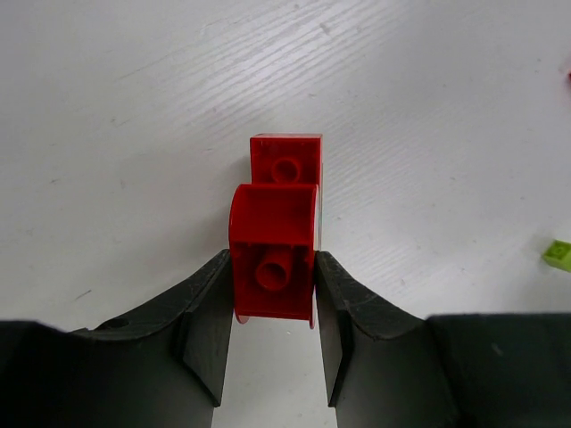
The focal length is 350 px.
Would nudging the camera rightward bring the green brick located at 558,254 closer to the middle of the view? yes
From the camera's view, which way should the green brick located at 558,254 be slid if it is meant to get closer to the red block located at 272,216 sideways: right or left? left
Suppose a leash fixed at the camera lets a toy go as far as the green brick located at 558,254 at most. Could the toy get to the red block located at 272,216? yes
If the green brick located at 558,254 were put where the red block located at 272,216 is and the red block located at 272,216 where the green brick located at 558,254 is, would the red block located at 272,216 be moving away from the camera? yes
